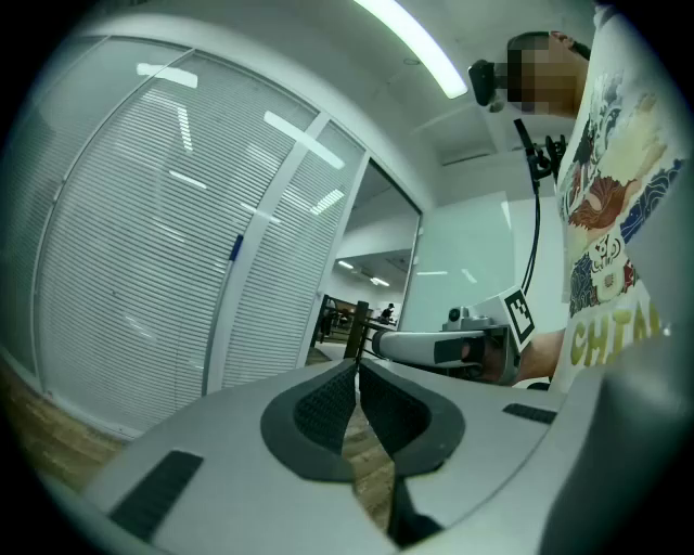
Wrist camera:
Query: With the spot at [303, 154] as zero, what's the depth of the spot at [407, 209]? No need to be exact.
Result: around 172 cm
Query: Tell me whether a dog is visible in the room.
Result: No, there is no dog visible in the room.
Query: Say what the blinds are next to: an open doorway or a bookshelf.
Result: An open doorway
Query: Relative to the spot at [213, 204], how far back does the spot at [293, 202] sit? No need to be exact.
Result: around 26 cm
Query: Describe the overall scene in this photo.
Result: A wide fisheye view shows an indoor room with white walls, a bright ceiling light and glass partitions covered by horizontal blinds. A person in a white printed shirt stands on the right, near a hand-held device with a black-and-white square marker. Dark gripper jaws on a pale grey body fill the lower part of the view.
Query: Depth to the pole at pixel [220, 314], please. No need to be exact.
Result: around 67 cm
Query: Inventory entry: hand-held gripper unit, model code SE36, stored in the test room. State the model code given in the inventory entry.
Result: The model code is SE36.
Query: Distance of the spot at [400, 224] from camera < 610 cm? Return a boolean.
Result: true
